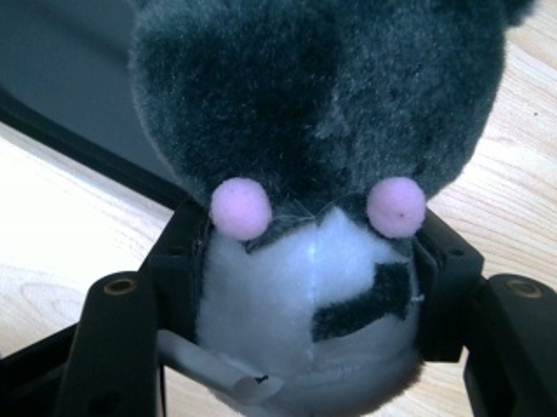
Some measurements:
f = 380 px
Need depth of the point at <408, 86> from the camera. Answer: About 6.9cm from the camera.
Need depth of the point at <251, 119> from the camera. Answer: About 7.0cm from the camera.
Need depth of the point at <188, 393> from the camera. Answer: About 24.4cm from the camera.
Need depth of the point at <65, 292> from the camera. Answer: About 23.2cm from the camera.
Need depth of the point at <476, 263> from the camera. Answer: About 7.7cm from the camera.
Need depth of the point at <246, 264> from the camera. Answer: About 7.9cm from the camera.
Compute the norm of the vector from the point at <188, 393> to the point at <253, 98>. Answer: About 23.1cm apart.
